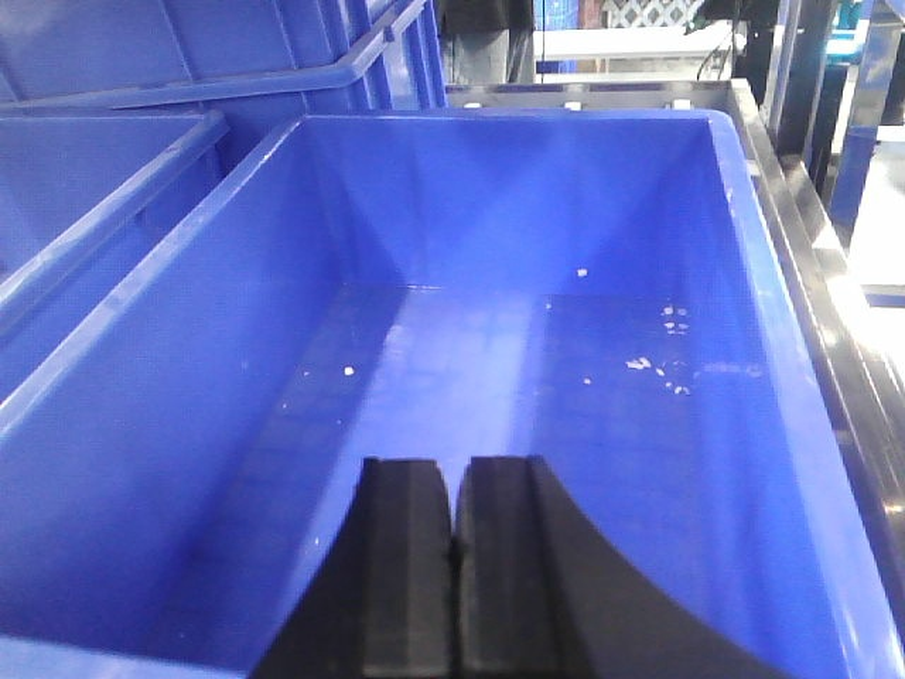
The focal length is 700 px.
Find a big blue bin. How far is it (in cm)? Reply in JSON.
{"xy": [447, 289], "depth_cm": 66.2}
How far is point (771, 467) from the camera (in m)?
0.294
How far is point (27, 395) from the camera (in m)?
0.329
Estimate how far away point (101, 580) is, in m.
0.364
